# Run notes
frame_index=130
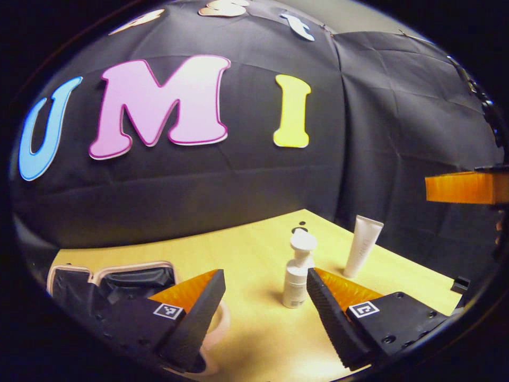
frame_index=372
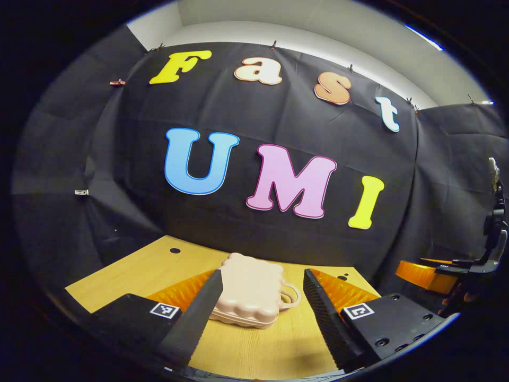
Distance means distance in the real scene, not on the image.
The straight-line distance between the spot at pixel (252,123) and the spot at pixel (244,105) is 106 millimetres.
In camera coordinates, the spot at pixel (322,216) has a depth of 710 millimetres.
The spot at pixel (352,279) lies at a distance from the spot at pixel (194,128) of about 1116 millimetres.
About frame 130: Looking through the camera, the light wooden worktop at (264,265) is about 393 millimetres away.
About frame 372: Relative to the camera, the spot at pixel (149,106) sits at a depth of 682 millimetres.
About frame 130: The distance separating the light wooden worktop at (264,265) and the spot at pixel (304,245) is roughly 229 millimetres.
